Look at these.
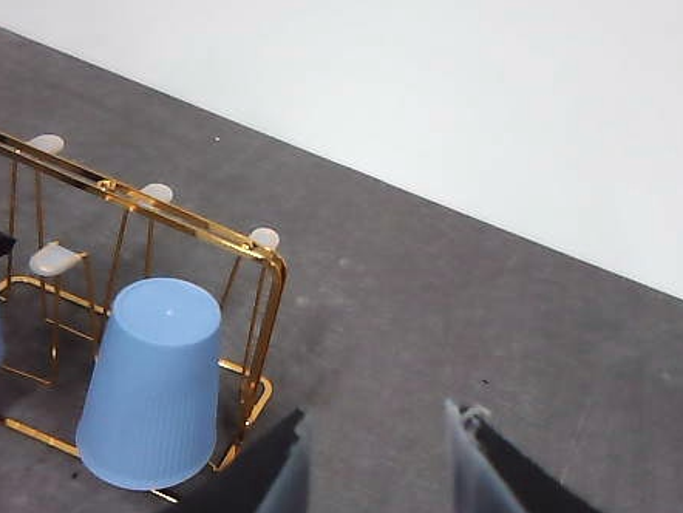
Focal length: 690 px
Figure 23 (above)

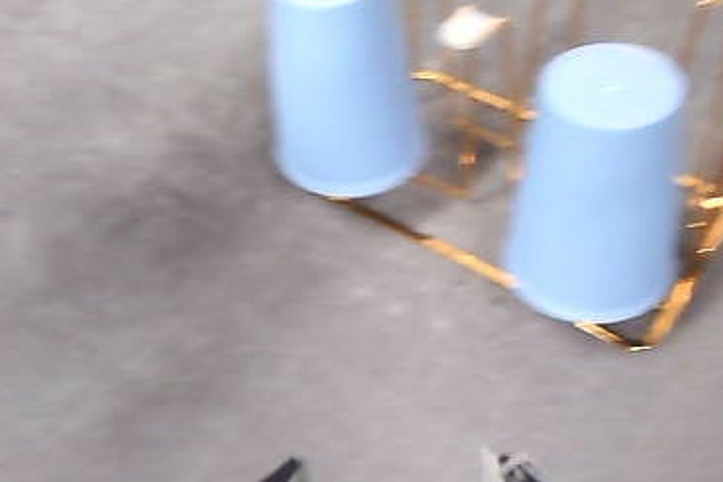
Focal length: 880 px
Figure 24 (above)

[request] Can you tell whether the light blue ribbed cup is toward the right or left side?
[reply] Right
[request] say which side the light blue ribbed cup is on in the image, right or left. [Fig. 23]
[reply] Left
